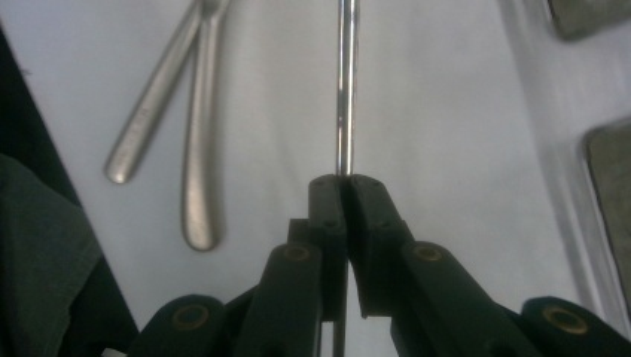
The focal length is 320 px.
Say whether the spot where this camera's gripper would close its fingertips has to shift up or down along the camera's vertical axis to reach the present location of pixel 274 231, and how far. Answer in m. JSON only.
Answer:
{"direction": "down", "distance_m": 0.020}

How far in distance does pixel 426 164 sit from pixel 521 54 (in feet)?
0.244

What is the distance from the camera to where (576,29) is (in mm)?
161

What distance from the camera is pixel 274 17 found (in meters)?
0.154

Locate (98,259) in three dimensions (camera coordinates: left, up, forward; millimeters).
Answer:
(135, -51, 201)

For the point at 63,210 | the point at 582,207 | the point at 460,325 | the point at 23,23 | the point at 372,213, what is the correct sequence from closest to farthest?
the point at 460,325
the point at 372,213
the point at 23,23
the point at 582,207
the point at 63,210

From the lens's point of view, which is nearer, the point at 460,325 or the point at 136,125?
the point at 460,325

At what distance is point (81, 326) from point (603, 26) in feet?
1.159

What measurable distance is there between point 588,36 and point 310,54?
0.143 meters

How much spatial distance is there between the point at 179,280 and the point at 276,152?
8.0 centimetres

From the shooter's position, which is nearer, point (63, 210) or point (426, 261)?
point (426, 261)

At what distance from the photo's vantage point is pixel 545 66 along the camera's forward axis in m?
0.165

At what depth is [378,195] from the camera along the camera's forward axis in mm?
86

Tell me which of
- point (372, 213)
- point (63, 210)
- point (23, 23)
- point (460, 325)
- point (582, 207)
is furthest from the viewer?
point (63, 210)

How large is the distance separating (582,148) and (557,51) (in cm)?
5.2

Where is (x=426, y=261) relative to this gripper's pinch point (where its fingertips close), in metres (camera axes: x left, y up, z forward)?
(-0.013, -0.010, -0.048)

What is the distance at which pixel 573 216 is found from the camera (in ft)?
0.566

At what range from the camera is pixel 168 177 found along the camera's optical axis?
157mm

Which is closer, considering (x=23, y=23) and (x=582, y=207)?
(x=23, y=23)

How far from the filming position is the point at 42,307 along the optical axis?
0.208m

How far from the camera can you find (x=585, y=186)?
17.2 centimetres

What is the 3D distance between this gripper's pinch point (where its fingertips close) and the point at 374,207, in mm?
33

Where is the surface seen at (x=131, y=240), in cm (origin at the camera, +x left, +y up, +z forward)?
(9.0, -3.0, 15.8)

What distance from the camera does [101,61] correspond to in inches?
5.92

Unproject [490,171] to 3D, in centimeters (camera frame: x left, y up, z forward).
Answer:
(-9.1, 0.3, 16.8)

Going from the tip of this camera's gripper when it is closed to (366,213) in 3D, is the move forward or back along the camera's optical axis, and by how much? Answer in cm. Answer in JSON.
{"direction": "back", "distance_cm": 3.5}

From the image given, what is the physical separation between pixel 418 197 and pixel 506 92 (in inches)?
2.75
